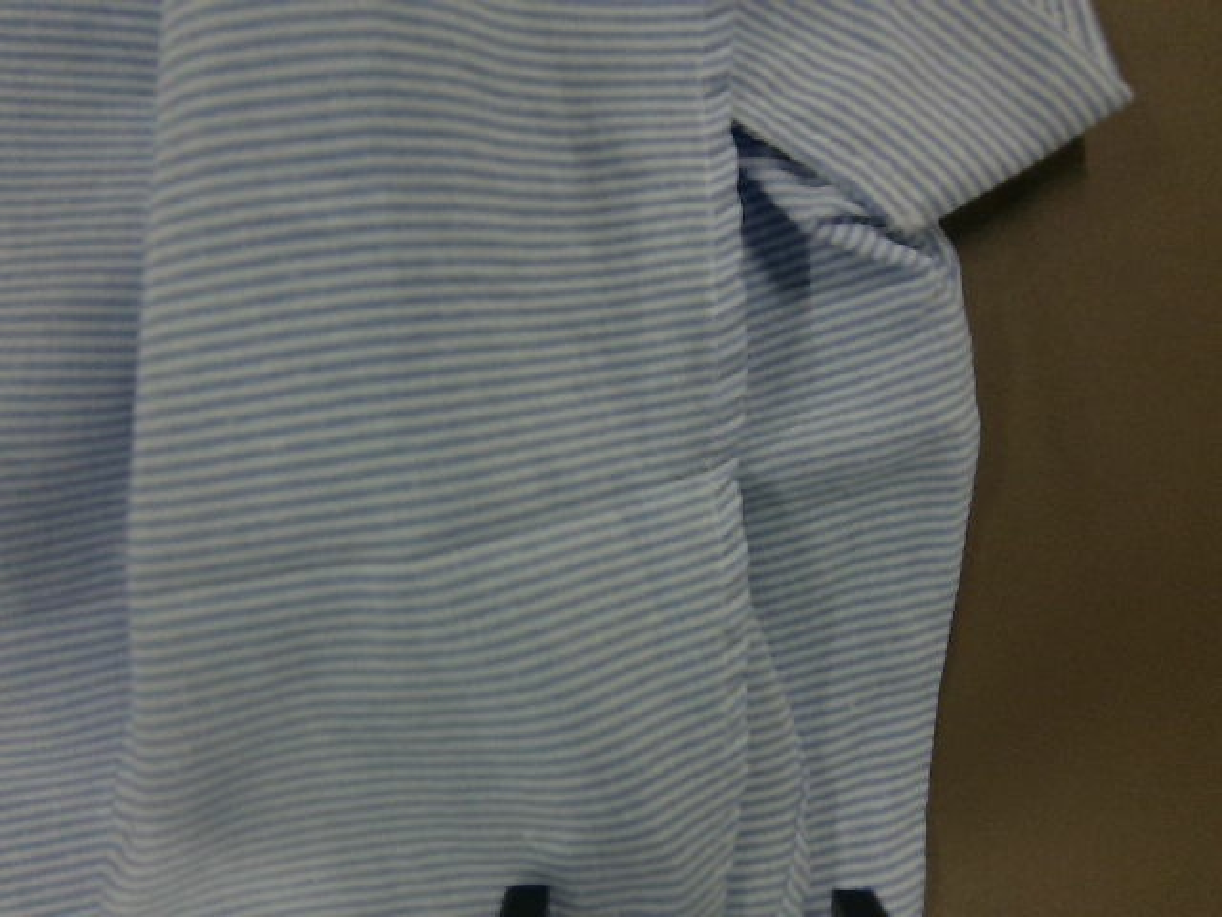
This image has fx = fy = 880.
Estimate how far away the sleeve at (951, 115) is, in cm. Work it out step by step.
Physical size ≈ 6.6 cm
Edge pixels: (736, 115), (1106, 115)
Apparent size = 1106 - 736 = 370 px
Distance = focal length * physical size / apparent size = 880 * 6.6 / 370 = 15.7 cm
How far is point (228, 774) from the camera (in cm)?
13.6
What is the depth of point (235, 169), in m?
0.121
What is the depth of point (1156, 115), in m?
0.167
